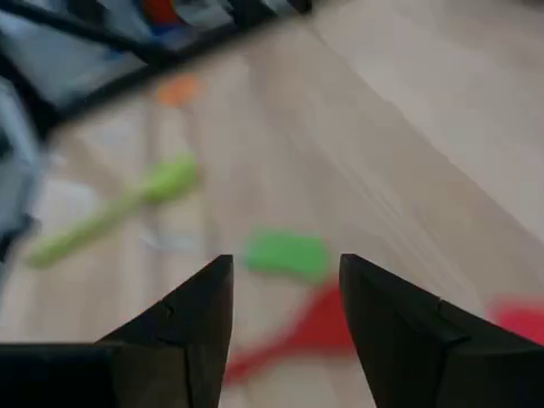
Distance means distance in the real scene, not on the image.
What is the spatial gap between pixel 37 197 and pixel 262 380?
0.410 metres

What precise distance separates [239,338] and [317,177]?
149mm

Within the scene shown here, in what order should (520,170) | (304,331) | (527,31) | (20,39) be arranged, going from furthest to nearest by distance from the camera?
(20,39)
(527,31)
(520,170)
(304,331)

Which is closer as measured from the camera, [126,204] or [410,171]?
[410,171]

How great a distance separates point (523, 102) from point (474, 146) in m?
0.060

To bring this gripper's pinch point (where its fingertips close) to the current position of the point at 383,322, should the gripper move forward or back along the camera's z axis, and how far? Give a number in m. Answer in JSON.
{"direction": "back", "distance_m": 0.030}

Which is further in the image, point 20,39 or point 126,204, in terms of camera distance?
point 20,39

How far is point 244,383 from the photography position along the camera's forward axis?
218mm

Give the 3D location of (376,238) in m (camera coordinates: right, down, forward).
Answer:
(0.072, 0.024, 0.258)

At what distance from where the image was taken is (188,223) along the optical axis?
0.332 meters

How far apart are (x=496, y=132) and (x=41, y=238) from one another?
1.490 ft

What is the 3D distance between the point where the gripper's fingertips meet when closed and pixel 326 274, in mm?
147

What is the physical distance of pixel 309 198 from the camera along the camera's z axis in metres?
0.304

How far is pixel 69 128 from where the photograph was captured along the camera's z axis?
585mm

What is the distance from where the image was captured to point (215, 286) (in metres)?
0.081

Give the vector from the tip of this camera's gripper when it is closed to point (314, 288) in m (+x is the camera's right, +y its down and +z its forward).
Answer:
(0.024, 0.037, 0.137)

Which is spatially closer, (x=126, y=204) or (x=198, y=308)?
(x=198, y=308)

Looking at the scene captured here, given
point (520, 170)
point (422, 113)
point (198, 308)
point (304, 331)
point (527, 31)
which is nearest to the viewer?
point (198, 308)

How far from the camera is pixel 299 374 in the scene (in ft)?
0.694

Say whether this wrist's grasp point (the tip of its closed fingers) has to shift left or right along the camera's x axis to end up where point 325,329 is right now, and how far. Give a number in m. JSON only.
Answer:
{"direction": "right", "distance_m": 0.028}

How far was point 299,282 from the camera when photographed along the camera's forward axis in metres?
0.253

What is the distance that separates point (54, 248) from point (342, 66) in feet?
1.228

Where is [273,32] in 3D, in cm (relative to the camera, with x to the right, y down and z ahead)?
(0.2, -26.6, 57.2)

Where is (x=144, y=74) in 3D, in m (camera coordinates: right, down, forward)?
(-0.207, -0.210, 0.583)

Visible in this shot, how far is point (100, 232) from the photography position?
368mm

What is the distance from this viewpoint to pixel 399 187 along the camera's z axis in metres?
0.282

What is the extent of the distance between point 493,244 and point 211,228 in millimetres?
208
